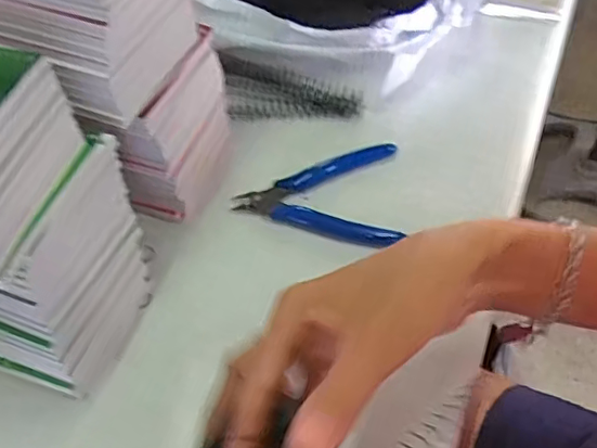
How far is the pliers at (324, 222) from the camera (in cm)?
43.7
